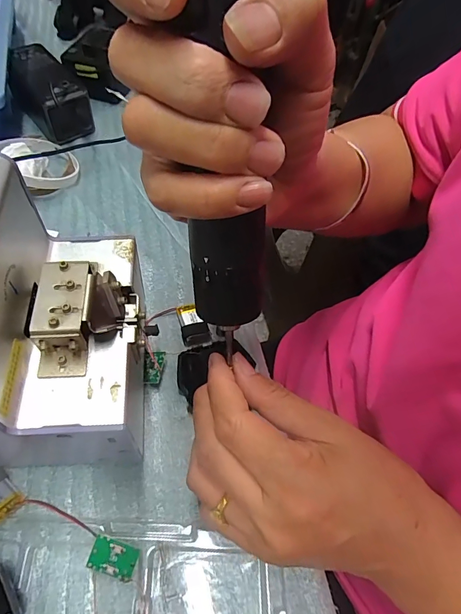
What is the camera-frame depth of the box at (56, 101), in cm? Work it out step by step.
Edges: (10, 50), (88, 135)
Actual size across the line of sight ≈ 13.0 cm
Apparent size = √((88 - 10)² + (135 - 50)²) = 115 px
Focal length ≈ 390 px
Distance from the camera = focal length × actual size / apparent size = 390 × 13.0 / 115 = 44.1 cm
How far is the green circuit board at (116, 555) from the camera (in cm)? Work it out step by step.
Edges: (91, 550), (135, 566)
Actual size across the line of sight ≈ 2.6 cm
Apparent size = √((135 - 91)² + (566 - 550)²) = 47 px
Distance from the camera = focal length × actual size / apparent size = 390 × 2.6 / 47 = 21.6 cm
